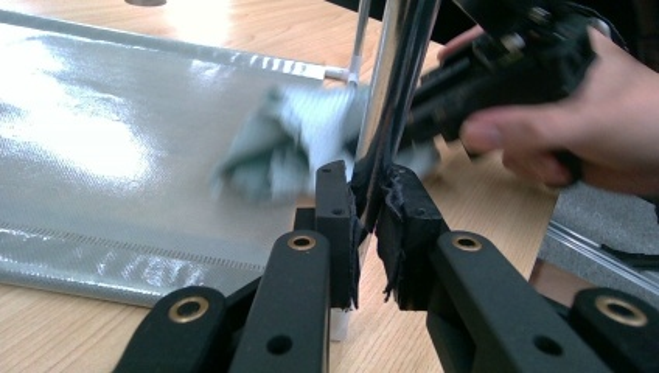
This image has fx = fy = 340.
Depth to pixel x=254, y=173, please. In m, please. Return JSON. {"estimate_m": 0.19}
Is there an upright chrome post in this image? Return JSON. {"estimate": true}
